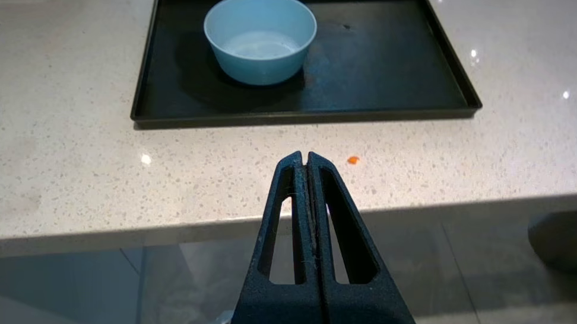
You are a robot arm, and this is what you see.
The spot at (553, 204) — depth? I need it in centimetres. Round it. 39
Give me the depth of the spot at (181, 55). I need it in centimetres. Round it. 45
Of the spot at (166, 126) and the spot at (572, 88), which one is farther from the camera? spot at (572, 88)
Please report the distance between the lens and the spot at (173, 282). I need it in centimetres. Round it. 110
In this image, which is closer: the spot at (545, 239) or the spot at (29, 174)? spot at (29, 174)
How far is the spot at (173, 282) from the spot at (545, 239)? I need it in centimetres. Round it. 114
